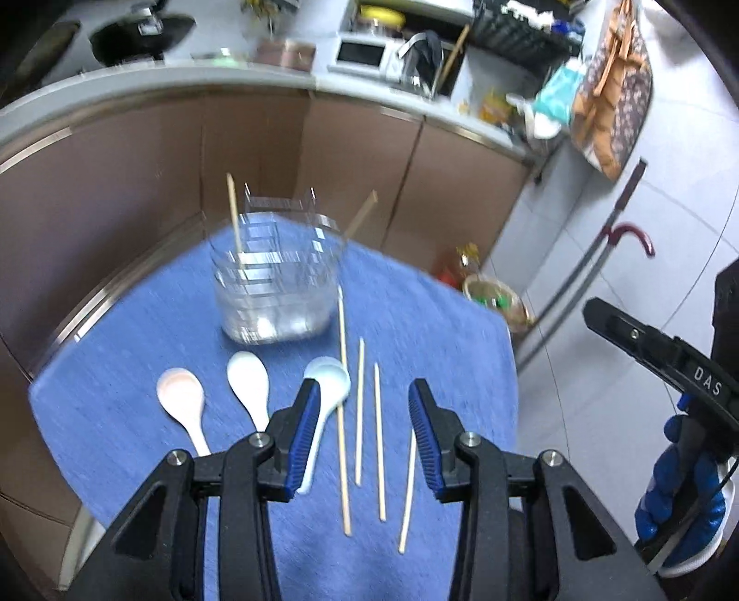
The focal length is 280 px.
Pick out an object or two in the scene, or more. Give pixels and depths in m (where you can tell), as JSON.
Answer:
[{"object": "blue cloth", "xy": [138, 323], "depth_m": 0.301}, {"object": "clear plastic container", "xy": [276, 282]}, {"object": "white spoon", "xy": [249, 383], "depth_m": 0.288}, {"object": "pinkish spoon", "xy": [183, 402], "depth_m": 0.242}, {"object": "pale blue spoon", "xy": [325, 393]}]

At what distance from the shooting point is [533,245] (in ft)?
2.917

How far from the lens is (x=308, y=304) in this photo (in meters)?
0.325

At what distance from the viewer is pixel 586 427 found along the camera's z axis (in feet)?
1.570

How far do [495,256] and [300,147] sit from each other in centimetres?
92.8

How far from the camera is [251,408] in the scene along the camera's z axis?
270 millimetres

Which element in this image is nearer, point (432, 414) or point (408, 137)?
point (432, 414)

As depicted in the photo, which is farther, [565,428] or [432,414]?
[565,428]

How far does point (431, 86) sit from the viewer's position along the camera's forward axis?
1.051 m

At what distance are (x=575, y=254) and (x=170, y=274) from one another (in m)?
1.065

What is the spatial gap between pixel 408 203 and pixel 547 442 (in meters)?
0.990

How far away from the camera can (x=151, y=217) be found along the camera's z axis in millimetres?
436

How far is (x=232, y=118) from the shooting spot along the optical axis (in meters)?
0.538

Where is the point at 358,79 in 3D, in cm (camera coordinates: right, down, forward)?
(-4.1, -127.3, 117.1)

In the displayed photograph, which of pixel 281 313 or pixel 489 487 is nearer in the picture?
pixel 489 487

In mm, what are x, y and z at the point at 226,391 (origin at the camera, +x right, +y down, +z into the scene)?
(-158, 90, 284)

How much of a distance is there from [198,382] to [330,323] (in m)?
0.200

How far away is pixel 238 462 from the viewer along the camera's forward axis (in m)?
0.064
